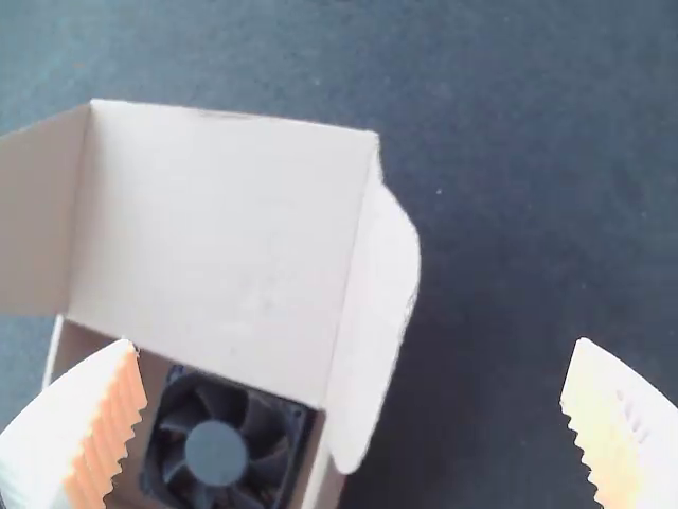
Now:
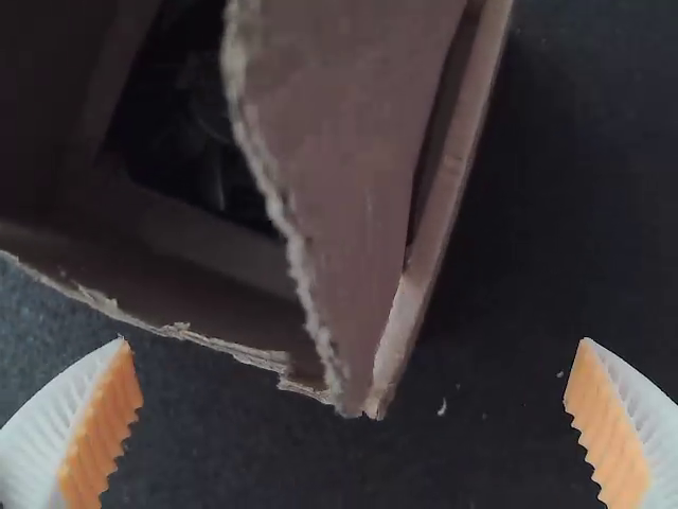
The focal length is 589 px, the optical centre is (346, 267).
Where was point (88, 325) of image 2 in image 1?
out of view
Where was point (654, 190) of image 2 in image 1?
[465, 477]
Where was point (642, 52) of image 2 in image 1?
[461, 389]
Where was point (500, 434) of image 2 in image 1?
out of view
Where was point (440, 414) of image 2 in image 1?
out of view
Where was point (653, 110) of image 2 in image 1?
[466, 428]
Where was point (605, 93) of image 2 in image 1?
[432, 424]
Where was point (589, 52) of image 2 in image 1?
[422, 398]
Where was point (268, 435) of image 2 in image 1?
out of view
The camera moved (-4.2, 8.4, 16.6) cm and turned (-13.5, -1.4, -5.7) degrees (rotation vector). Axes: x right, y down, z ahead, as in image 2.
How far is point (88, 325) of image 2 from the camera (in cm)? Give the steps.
Same point in image 1: out of view, so can't triangulate
Depth ≈ 23.5 cm
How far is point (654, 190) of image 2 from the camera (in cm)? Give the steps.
Same point in image 1: (465, 477)
Lens distortion: too large to triangulate
Depth ≈ 18.8 cm
